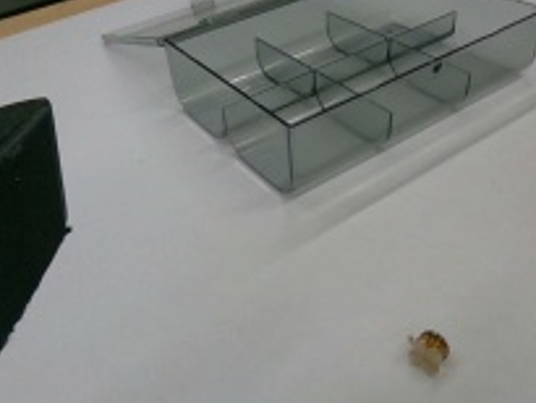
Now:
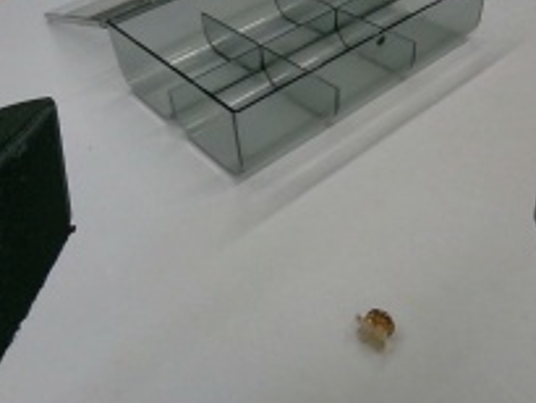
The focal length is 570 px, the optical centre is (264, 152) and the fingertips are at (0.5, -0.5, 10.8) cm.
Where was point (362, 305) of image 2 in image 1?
[415, 326]
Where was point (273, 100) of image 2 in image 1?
[324, 121]
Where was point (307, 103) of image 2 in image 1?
[358, 128]
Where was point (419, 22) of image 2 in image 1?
[473, 54]
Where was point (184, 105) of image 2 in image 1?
[236, 123]
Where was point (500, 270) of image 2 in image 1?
out of view
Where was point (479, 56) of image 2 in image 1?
[534, 92]
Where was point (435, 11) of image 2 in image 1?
[489, 44]
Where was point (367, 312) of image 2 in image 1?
[420, 333]
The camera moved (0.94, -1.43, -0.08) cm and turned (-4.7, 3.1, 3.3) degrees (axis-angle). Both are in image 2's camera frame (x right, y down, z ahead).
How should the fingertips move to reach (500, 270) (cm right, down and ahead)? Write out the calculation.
Same point in image 1: out of view, so can't triangulate
Depth ~ 22.4 cm
Right of the camera = (x - centre x) * depth / focal length = (500 - 264) * 22.4 / 570 = 9.3 cm
Down from the camera = (y - centre y) * depth / focal length = (270 - 152) * 22.4 / 570 = 4.6 cm
From the fingertips = (right, down, depth) - fingertips = (9.3, 4.6, 22.4) - (0.5, -0.5, 10.8) = (8.8, 5.1, 11.6) cm
Would the fingertips close on that exact spot? no
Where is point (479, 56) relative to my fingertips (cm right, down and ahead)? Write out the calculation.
Same point in image 1: (534, 92)
Lens distortion: small
With the camera's turn undone = (534, 92) rotated by (4.7, -3.1, -3.3) degrees = (495, 32)
Parallax in y = 32 - 56 = -24 px
Pixels from centre = 32 - 152 = -120 px
Depth = (focal length * move down - pixels from centre * move ahead) / parallax = (570 * (-1.43) - (-120) * (-0.08)) / (-24) = (-815.1 - 9.6) / (-24) = -824.7 / (-24) = 34.4 cm
Right of the camera = (x - centre x) * depth / focal length = (479 - 264) * 34.4 / 570 = 13.0 cm
Down from the camera = (y - centre y) * depth / focal length = (56 - 152) * 34.4 / 570 = -5.8 cm
From the fingertips = (right, down, depth) - fingertips = (13.0, -5.8, 34.4) - (0.5, -0.5, 10.8) = (12.5, -5.3, 23.6) cm
Would the fingertips close on that exact spot? no
